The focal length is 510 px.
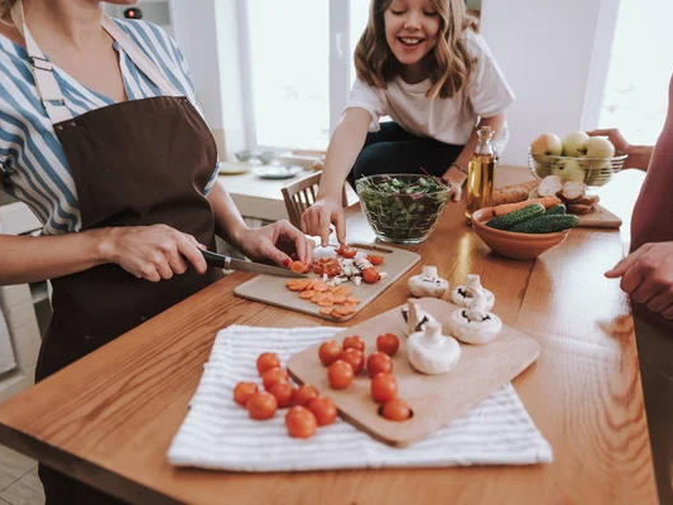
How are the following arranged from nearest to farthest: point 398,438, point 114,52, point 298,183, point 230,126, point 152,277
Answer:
point 398,438, point 152,277, point 114,52, point 298,183, point 230,126

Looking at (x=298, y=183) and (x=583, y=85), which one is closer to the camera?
(x=298, y=183)

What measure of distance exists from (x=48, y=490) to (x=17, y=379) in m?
1.29

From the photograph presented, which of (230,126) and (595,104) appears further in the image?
(230,126)

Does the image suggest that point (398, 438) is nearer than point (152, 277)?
Yes

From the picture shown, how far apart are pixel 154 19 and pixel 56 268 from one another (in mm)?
2474

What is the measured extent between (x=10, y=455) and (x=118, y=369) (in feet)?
5.06

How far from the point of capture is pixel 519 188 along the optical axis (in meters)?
1.36

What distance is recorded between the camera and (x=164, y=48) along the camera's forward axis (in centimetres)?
114

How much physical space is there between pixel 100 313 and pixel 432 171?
3.80 ft

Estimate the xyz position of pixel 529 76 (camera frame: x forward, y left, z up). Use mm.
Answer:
(2176, -824, 751)

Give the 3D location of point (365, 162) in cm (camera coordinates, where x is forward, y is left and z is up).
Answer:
(172, -10, 30)

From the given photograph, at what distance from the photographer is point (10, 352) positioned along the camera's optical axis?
199 centimetres

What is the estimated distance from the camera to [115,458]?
565 mm

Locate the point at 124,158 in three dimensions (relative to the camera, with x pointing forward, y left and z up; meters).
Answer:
(0.96, 0.39, 0.18)

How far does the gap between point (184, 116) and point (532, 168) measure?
3.19 ft

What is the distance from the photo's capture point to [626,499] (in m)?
0.52

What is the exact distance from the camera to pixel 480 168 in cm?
128

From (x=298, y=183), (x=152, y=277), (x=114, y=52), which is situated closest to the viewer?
(x=152, y=277)

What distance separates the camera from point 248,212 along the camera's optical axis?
254 cm

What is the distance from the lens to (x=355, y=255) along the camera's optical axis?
1.11 m

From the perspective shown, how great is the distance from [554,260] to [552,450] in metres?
0.64

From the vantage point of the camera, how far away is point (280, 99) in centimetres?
309
